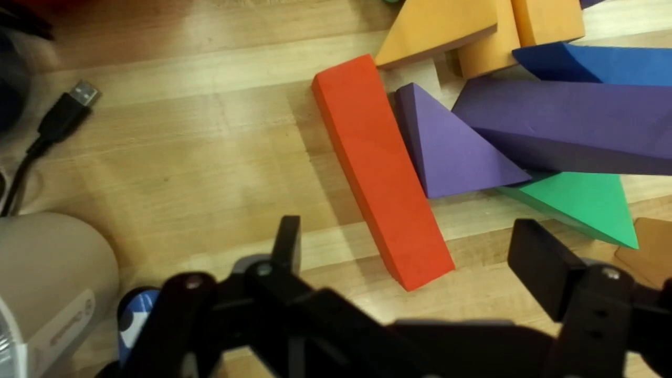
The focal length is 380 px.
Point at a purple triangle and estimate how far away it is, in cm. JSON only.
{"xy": [457, 147], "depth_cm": 24.6}
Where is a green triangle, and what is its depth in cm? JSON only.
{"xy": [593, 205], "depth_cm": 26.4}
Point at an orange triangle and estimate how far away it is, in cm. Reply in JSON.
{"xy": [441, 28], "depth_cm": 22.0}
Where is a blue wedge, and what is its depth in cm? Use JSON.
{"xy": [625, 64], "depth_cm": 23.4}
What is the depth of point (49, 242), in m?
0.19
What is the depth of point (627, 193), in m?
0.31
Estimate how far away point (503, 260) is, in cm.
29.6
